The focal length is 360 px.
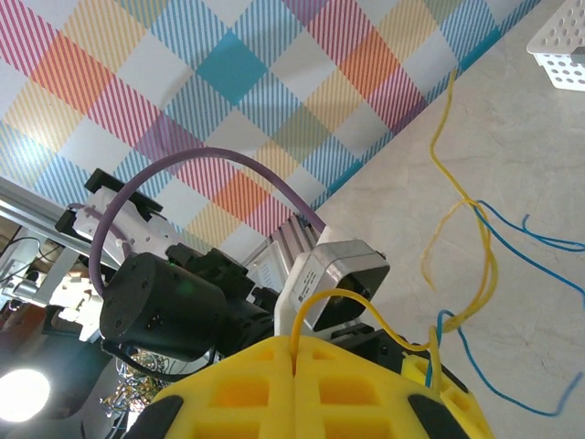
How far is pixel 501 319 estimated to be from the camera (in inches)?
15.19

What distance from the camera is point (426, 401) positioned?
0.062m

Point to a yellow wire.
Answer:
(376, 315)

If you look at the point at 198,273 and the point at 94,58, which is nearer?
the point at 198,273

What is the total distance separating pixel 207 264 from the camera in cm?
31.9

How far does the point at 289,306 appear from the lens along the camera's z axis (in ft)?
0.621

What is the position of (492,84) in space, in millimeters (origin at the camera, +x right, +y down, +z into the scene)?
(329, -220, 574)

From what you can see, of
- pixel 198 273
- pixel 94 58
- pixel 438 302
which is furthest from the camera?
pixel 94 58

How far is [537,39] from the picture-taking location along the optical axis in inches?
17.56

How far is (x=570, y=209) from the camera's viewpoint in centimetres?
39.4

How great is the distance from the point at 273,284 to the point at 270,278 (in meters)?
0.023

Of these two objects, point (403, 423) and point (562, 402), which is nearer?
point (403, 423)

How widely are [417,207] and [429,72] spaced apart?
11.76 inches

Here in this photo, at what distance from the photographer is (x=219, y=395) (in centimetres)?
6.9

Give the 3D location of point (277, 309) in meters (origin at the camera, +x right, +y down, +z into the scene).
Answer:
(-0.006, 0.048, 0.195)

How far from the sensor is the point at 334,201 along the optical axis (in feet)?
2.329

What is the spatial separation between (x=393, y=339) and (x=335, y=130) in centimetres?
53.9

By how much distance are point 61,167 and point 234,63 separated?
35.2cm
